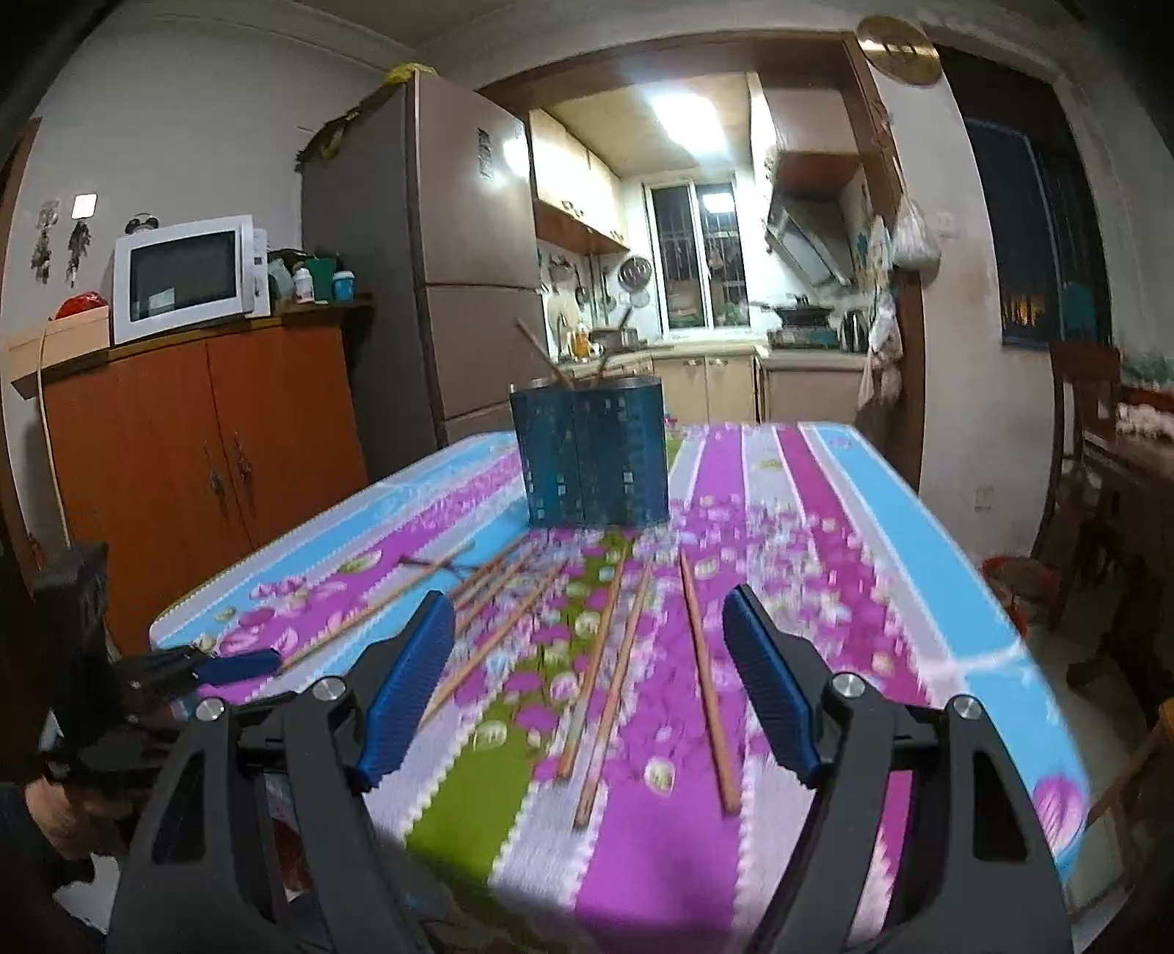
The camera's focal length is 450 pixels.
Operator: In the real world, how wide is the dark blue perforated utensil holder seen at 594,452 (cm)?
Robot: ~13.8 cm
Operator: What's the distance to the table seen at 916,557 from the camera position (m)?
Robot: ~0.298 m
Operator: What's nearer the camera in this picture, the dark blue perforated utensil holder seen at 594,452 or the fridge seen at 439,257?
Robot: The dark blue perforated utensil holder
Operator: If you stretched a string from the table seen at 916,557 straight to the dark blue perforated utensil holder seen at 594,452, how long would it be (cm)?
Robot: ~30.1 cm
